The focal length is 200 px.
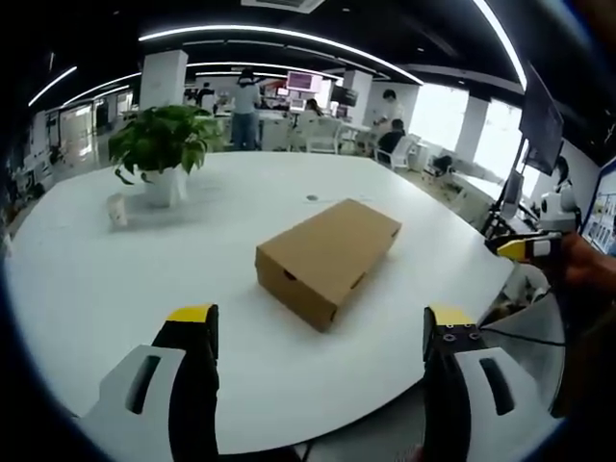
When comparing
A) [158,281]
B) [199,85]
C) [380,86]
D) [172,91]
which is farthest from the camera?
[380,86]

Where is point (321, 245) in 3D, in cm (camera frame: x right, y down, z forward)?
(0.9, 3.8, 34.5)

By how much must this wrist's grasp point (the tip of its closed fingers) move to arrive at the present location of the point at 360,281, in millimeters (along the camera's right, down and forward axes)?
(71, 40, 181)

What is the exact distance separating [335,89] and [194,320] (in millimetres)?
4247

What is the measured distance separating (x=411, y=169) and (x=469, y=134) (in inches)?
78.29

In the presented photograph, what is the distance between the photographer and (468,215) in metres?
2.320

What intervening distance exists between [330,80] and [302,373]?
7.791m

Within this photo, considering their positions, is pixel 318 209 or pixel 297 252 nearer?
pixel 297 252

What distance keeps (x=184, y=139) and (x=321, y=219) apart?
1.409 ft

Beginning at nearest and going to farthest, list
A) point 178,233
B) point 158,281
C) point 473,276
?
1. point 158,281
2. point 178,233
3. point 473,276

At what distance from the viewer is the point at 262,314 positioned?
0.308m

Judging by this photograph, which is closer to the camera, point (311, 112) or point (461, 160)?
point (311, 112)

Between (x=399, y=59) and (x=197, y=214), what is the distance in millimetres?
6062

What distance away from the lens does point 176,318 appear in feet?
0.261

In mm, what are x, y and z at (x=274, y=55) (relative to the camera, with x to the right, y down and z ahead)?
(-1262, -5057, 4512)

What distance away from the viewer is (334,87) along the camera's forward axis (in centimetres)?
333.8

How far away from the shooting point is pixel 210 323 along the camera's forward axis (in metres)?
0.083

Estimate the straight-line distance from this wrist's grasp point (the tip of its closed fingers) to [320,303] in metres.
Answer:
0.153

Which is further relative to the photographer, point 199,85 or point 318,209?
point 199,85

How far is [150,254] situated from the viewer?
0.344m

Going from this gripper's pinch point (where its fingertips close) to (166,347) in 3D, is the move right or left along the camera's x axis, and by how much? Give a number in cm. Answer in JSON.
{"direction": "left", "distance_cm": 6.0}

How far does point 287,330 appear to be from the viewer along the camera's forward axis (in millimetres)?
292

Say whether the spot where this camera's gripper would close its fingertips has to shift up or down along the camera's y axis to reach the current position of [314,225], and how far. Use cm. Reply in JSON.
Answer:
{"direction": "up", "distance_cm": 4.6}

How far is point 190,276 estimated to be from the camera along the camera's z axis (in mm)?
332

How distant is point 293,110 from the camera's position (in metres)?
3.190

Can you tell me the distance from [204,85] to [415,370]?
7.518m

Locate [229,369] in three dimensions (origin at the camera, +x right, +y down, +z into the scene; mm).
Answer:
(-123, 206, 215)
